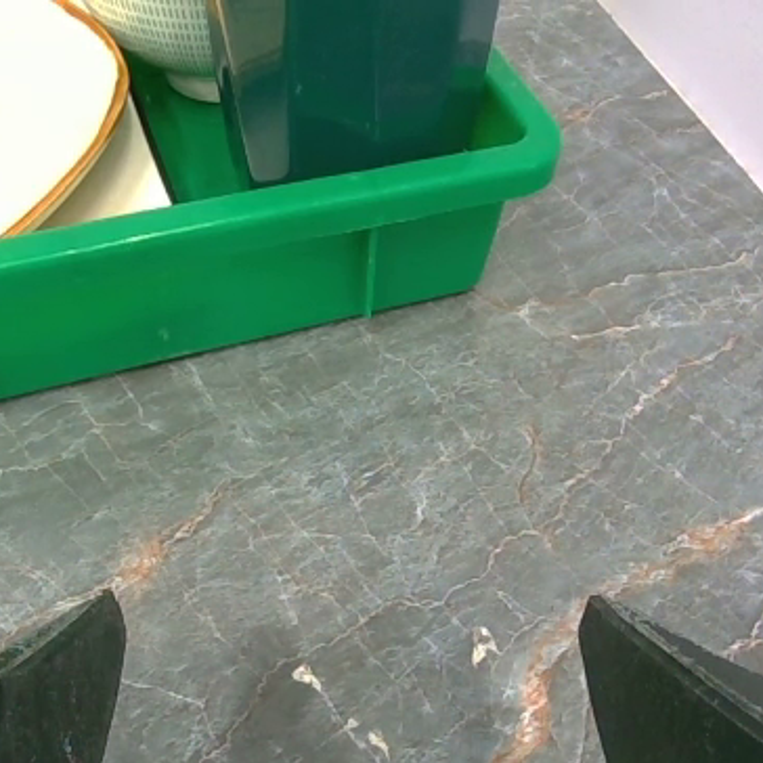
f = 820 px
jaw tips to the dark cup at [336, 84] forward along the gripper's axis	14.6 centimeters
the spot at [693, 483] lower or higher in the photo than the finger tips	higher
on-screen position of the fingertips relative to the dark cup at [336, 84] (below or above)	below
